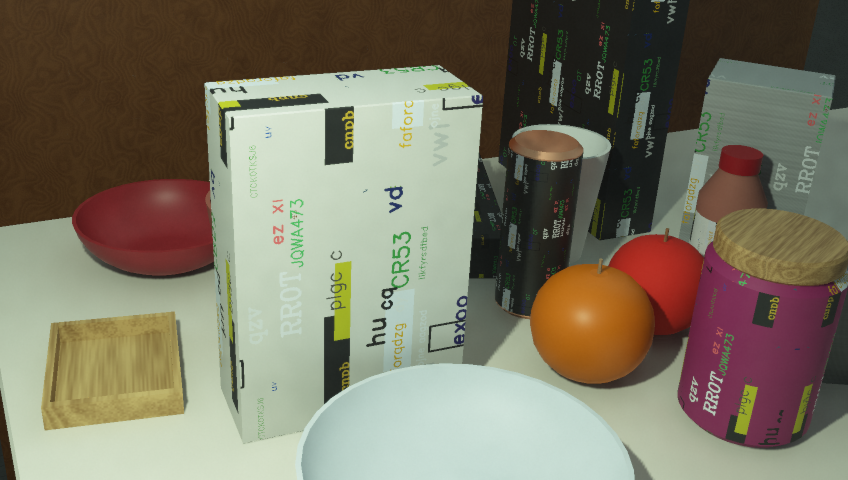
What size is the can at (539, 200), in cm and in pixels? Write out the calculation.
Actual size ≈ 14.0 cm
Endpoints: (524, 318), (548, 130)
Apparent size = sqrt((548 - 524)^2 + (318 - 130)^2) = 190 px
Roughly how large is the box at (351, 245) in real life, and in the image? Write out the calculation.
Actual size ≈ 18.7 cm
Endpoints: (342, 72), (359, 381)
Apparent size = sqrt((359 - 342)^2 + (381 - 72)^2) = 309 px
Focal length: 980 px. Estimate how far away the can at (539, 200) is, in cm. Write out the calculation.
Distance from the camera = focal length * actual size / apparent size = 980 * 14.0 / 190 = 72.2 cm
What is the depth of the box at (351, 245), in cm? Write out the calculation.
Distance from the camera = focal length * actual size / apparent size = 980 * 18.7 / 309 = 59.3 cm
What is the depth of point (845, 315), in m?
0.650
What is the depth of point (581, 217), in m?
0.793
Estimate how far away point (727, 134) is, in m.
0.753
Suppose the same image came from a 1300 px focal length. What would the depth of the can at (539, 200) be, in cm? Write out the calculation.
Distance from the camera = focal length * actual size / apparent size = 1300 * 14.0 / 190 = 95.8 cm
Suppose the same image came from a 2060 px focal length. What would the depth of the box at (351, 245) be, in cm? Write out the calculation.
Distance from the camera = focal length * actual size / apparent size = 2060 * 18.7 / 309 = 124.7 cm
